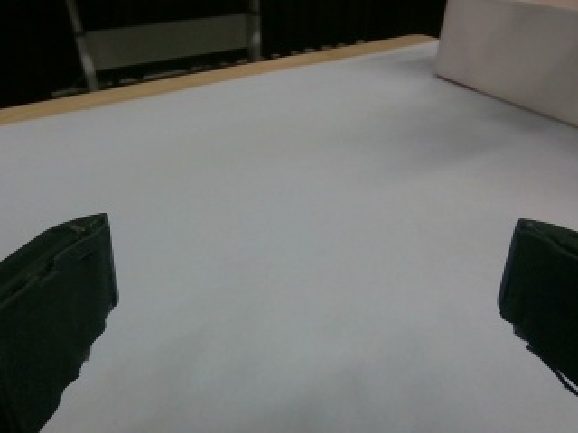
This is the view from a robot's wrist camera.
Q1. Is the separation between the tray wall near (557, 64) and the camera under 18 centimetres?
a) No
b) Yes
A1. a

Q2. Say which is more distant from the camera: pixel (306, 336) or pixel (136, 101).
a) pixel (306, 336)
b) pixel (136, 101)
A2. b

Q3. Find the real distance, not the image one, between pixel (306, 336) and the tray wall near (557, 64).
a) 36.2 centimetres
b) 56.0 centimetres
A3. a

Q4. Please tell me the depth of pixel (407, 119) as seen from the camera.
a) 25.2 centimetres
b) 38.7 centimetres
A4. b

Q5. Quick one: pixel (109, 329) nearer the lens than pixel (486, 260)?
a) Yes
b) No
A5. a

Q6. which is nearer, pixel (132, 394) or pixel (85, 329)
a) pixel (132, 394)
b) pixel (85, 329)
A6. b

Q7. I want to know how far pixel (407, 119) is from pixel (85, 329).
a) 72.4 centimetres
b) 36.7 centimetres
c) 18.6 centimetres
A7. b

